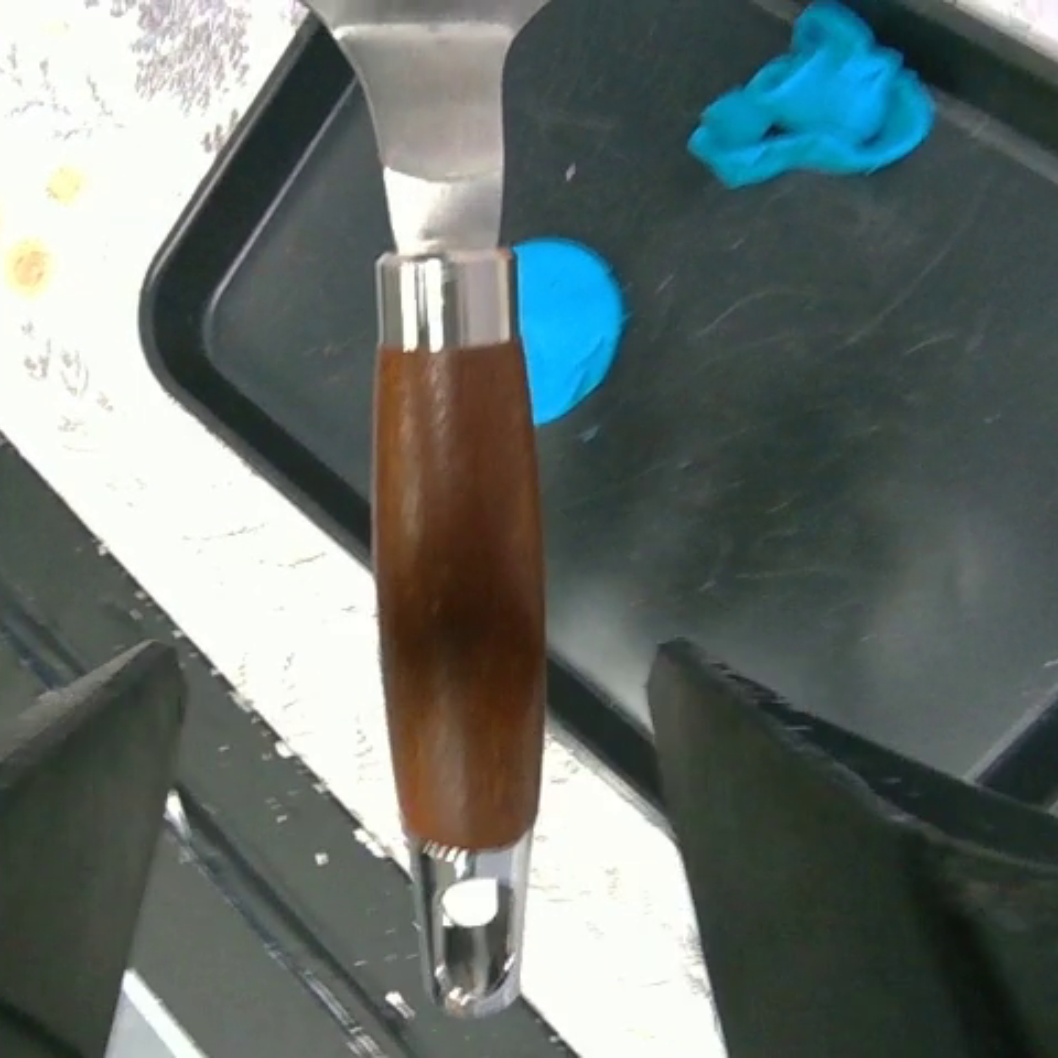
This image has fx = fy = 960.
In this shot, the vertical image direction of the ragged blue dough scrap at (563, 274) with respect to the brown wooden handle is up.
the ragged blue dough scrap is the destination; in depth from the camera, the brown wooden handle goes farther
